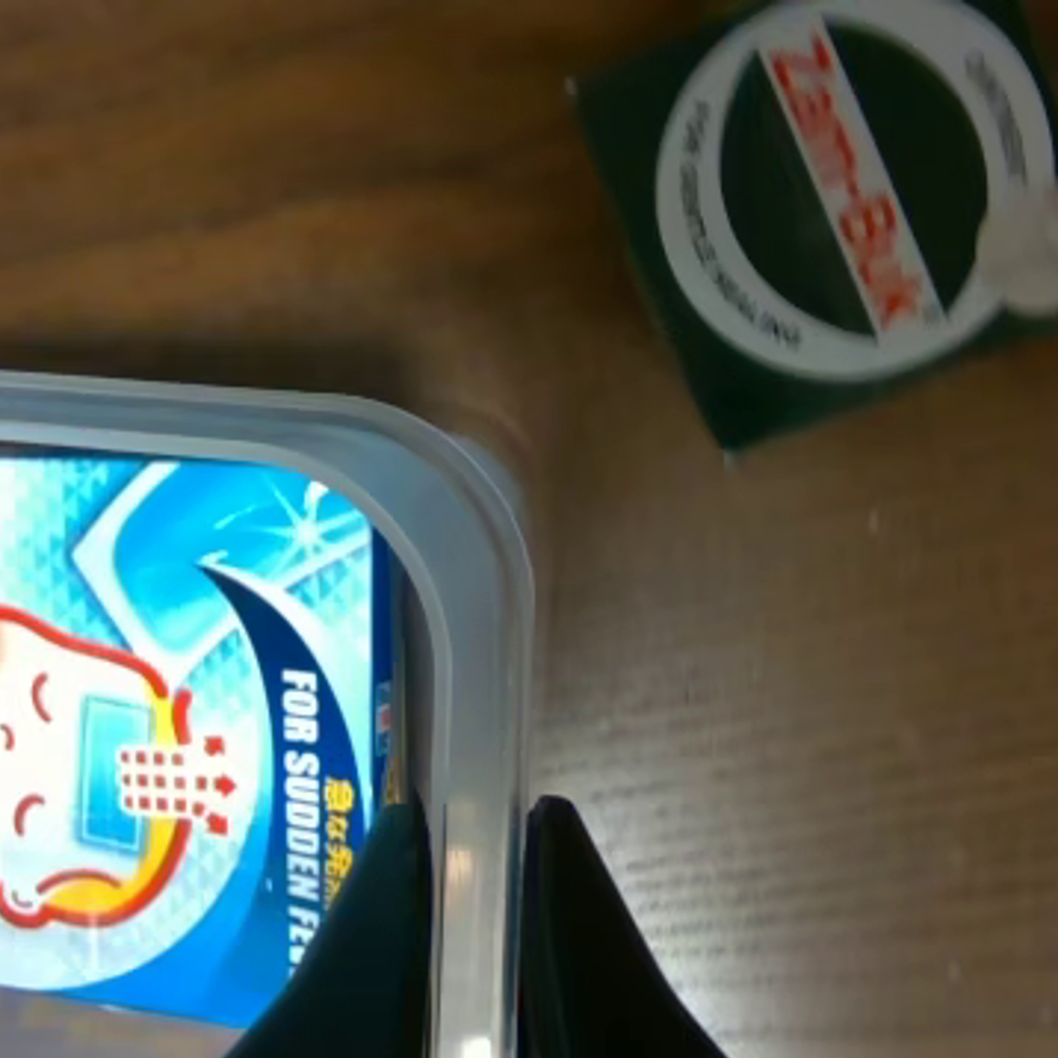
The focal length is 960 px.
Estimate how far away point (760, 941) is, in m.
0.185
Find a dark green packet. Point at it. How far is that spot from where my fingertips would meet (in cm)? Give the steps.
Where the fingertips would meet: pixel (477, 880), depth ≈ 9.5 cm
Dark green packet: pixel (837, 166), depth ≈ 14.0 cm
Ahead = object depth − fingertip depth = 14.0 − 9.5 = 4.5 cm
Right of the fingertips ≈ 5.3 cm
Down from the fingertips ≈ -8.8 cm
Total distance = √(ahead² + right² + down²) = √(4.5² + 5.3² + (-8.8)²) = 11.2 cm
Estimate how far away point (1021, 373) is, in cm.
16.2
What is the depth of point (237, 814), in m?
0.161
